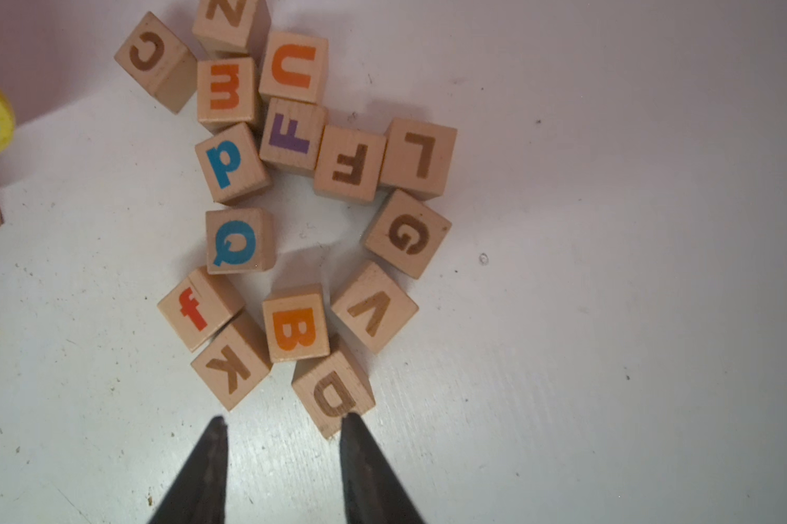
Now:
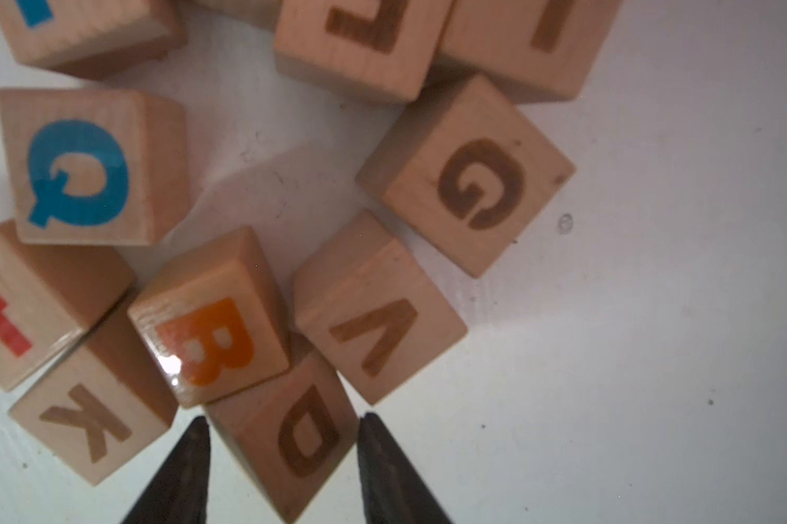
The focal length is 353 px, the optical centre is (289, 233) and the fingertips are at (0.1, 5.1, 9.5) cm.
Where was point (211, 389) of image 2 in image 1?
[290, 353]
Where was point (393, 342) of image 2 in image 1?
[380, 315]
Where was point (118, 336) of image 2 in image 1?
[246, 321]
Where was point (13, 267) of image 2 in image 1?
[203, 285]
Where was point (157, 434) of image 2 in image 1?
[263, 375]
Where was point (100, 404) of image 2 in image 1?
[236, 357]
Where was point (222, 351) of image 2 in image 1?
[300, 334]
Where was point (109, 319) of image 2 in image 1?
[241, 314]
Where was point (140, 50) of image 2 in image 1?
[256, 192]
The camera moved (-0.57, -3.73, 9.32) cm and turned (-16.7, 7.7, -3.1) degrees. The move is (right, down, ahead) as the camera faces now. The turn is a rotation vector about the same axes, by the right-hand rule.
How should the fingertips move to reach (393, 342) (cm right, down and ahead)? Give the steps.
Match in image 1: (380, 315)
Lens distortion: small
Without the rotation = (380, 315) rotated by (16.7, -7.7, 3.1) degrees = (327, 213)
Disparity in y = 213 - 342 = -129 px
Pixels from centre = 213 - 233 = -20 px
Depth = (focal length * move down - pixels from centre * move ahead) / disparity = (353 * (-3.73) - (-20) * 9.32) / (-129) = (-1316.69 - (-186.4)) / (-129) = -1130.29 / (-129) = 8.8 cm
Right of the camera ~ 2.6 cm
Down from the camera ~ 2.5 cm
From the fingertips = (right, down, depth) - fingertips = (2.6, 2.5, 8.8) - (0.1, 5.1, 9.5) = (2.5, -2.6, -0.7) cm
Between the fingers? no
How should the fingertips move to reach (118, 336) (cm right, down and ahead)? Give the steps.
Match in image 1: (246, 321)
Lens distortion: small
Without the rotation = (246, 321) rotated by (16.7, -7.7, 3.1) degrees = (196, 213)
Disparity in y = 213 - 336 = -123 px
Pixels from centre = 213 - 233 = -20 px
Depth = (focal length * move down - pixels from centre * move ahead) / disparity = (353 * (-3.73) - (-20) * 9.32) / (-123) = (-1316.69 - (-186.4)) / (-123) = -1130.29 / (-123) = 9.2 cm
Right of the camera ~ -4.5 cm
Down from the camera ~ 2.5 cm
From the fingertips = (right, down, depth) - fingertips = (-4.5, 2.5, 9.2) - (0.1, 5.1, 9.5) = (-4.6, -2.6, -0.3) cm
Between the fingers? no
